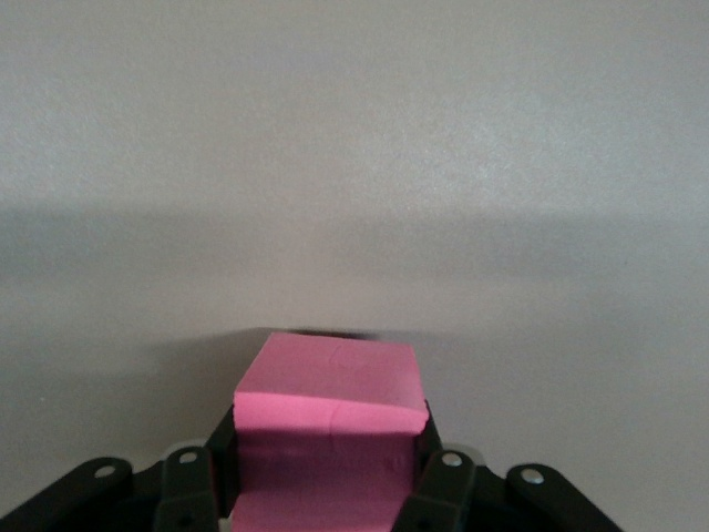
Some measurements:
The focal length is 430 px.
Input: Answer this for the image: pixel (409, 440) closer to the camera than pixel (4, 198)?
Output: Yes
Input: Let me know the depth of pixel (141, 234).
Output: 18 cm
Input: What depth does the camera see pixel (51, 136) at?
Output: 17 cm
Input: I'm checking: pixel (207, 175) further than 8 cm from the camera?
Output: Yes
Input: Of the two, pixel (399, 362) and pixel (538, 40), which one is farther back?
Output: Pixel (538, 40)
